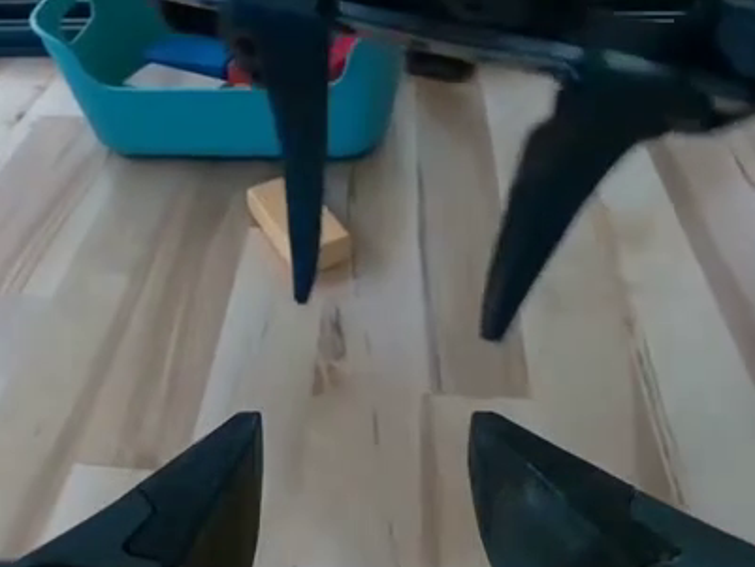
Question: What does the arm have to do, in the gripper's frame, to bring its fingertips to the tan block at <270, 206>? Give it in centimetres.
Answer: 3.4 cm left, then 1.2 cm up, then 21.8 cm forward

